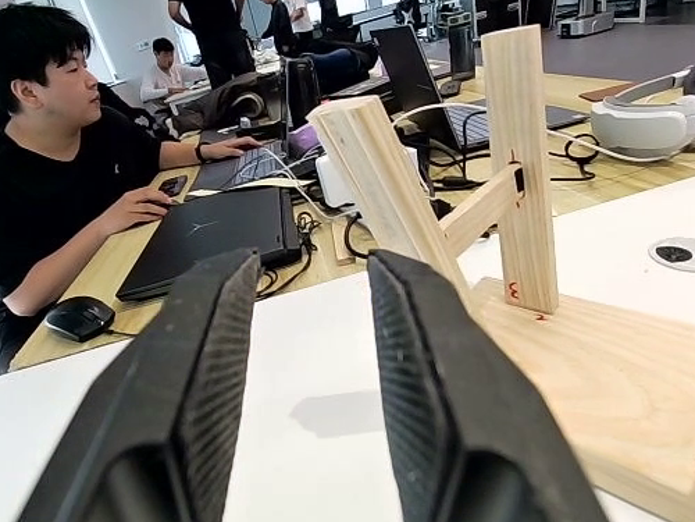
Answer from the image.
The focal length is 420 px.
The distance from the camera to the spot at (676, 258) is 41.4 centimeters.
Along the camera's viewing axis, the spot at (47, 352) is 50.1 centimeters out.
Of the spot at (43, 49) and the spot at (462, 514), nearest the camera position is the spot at (462, 514).
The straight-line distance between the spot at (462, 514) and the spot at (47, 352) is 59.3 centimeters.
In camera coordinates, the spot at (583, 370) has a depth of 29.4 centimeters.
